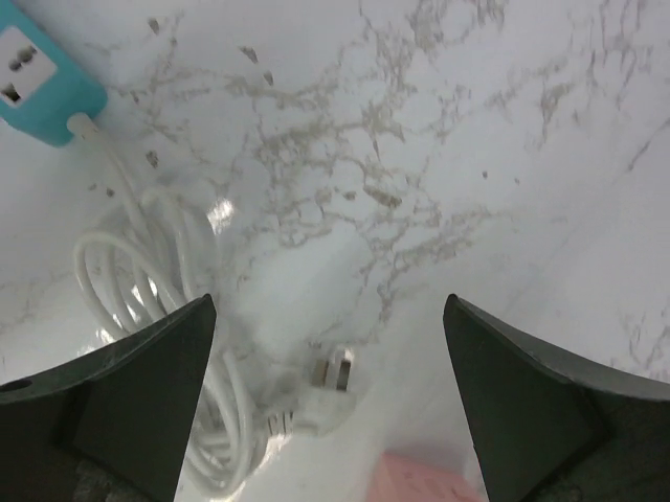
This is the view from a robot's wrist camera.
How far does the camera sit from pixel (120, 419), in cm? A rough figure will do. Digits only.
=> 9
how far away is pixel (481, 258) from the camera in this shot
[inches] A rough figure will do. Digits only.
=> 11
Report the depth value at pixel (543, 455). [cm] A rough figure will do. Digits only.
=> 8
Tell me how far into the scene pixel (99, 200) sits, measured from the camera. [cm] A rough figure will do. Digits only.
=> 25
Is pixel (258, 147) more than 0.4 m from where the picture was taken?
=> No
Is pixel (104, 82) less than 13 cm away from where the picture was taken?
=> No
